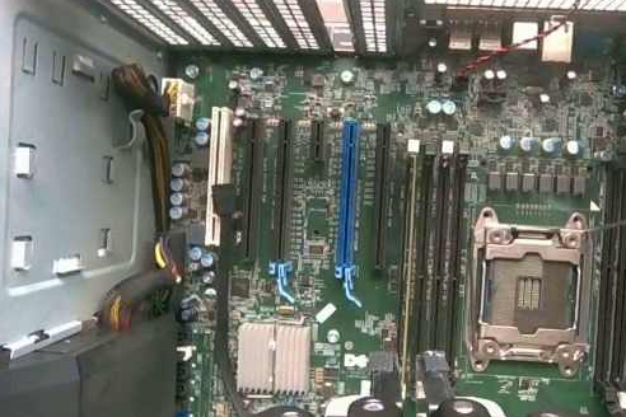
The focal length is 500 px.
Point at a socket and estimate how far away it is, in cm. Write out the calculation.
Pixel: (529, 289)
Edges: (524, 361), (532, 227)
Span in pixels = √((532 − 524)² + (361 − 227)²) = 134 px
Real span ≈ 8.4 cm
Distance from the camera = focal length × real span ÷ span in pixels = 500 × 8.4 ÷ 134 = 31.3 cm
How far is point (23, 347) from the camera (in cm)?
20.3
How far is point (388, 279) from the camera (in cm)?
31.8
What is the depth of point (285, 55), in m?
0.320
